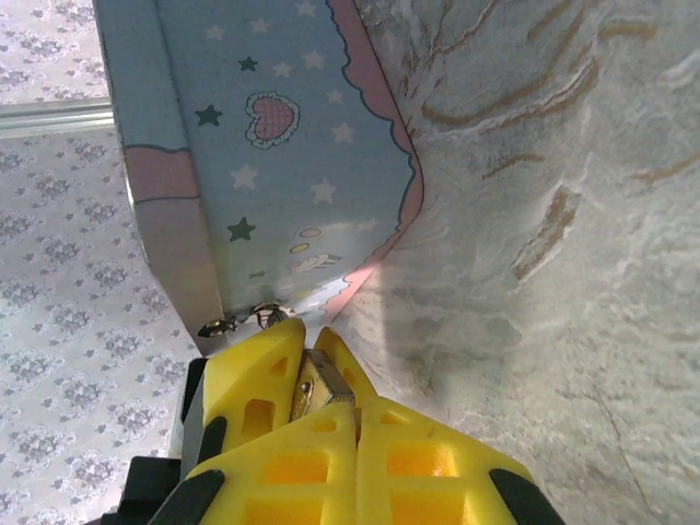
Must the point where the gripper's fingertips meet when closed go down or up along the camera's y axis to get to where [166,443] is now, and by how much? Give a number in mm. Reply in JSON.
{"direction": "down", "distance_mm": 238}

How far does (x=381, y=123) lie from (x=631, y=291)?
68 millimetres

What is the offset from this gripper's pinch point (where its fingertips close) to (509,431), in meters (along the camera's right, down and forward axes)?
(0.038, 0.007, 0.012)

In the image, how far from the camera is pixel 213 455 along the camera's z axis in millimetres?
111

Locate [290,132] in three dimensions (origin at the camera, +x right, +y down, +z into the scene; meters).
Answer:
(-0.014, -0.030, 0.098)

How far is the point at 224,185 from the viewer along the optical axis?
9.2 cm

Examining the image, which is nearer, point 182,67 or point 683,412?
point 683,412

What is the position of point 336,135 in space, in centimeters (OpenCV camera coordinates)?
(-0.4, -3.0, 10.2)

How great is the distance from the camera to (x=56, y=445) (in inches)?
23.87

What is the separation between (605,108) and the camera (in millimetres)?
64

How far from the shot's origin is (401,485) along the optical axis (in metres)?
0.061

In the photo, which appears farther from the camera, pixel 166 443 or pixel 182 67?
pixel 166 443

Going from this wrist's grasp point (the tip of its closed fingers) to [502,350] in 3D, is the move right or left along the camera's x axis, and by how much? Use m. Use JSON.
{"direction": "right", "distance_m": 0.035}

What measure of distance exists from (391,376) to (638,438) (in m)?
0.115

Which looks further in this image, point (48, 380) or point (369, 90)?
point (48, 380)

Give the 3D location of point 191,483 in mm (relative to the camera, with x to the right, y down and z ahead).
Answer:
(-23, 32, 61)

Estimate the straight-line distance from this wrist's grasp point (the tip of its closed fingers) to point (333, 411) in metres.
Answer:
0.011

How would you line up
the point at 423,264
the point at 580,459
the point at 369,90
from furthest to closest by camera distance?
the point at 423,264 → the point at 369,90 → the point at 580,459

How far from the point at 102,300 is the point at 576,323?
0.738 m

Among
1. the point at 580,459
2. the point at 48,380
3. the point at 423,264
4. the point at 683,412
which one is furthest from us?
the point at 48,380

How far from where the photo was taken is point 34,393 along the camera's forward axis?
0.617 m

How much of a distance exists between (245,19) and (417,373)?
0.397 feet

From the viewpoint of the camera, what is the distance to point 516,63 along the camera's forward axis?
78mm

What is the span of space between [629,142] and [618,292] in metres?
0.023

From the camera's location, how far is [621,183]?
64mm

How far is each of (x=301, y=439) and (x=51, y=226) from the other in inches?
30.56

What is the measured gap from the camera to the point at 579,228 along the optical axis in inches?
2.87
